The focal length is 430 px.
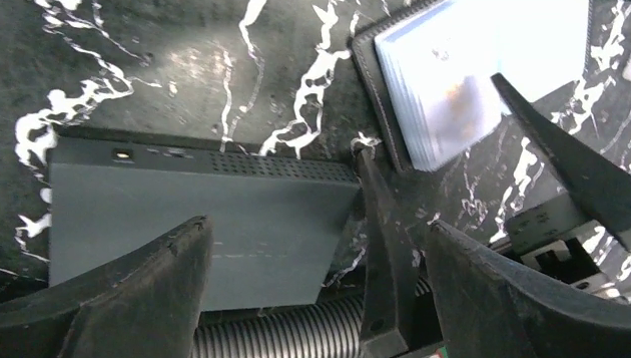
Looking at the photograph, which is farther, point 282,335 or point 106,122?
point 282,335

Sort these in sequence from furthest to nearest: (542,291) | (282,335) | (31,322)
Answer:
(282,335)
(542,291)
(31,322)

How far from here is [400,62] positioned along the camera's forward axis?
0.230 m

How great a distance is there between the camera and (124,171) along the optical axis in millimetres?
202

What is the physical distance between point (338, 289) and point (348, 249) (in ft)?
0.138

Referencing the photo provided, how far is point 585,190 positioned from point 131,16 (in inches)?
8.28

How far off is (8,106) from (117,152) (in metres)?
0.049

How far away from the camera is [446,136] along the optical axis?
27.0 cm

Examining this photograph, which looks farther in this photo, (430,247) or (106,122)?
(106,122)

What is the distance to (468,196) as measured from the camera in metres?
0.337

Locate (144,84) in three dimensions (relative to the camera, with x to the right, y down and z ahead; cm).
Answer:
(-8.2, -4.5, 20.9)

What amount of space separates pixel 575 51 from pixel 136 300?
30.0 cm

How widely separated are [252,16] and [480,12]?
12.4 centimetres

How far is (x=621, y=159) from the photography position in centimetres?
38.4

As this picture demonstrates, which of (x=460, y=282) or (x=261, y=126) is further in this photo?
(x=261, y=126)

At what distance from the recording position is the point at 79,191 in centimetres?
19.9

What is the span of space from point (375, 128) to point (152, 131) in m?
0.130

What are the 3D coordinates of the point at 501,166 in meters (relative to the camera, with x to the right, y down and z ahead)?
(0.144, -0.009, 0.331)

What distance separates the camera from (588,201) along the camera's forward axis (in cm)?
17.6

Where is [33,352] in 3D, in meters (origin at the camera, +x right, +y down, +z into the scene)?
(-0.040, 0.024, 0.061)

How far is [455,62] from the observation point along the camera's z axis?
240mm

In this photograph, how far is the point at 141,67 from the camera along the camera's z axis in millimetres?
204

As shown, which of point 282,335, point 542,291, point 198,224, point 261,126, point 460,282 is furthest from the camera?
point 282,335
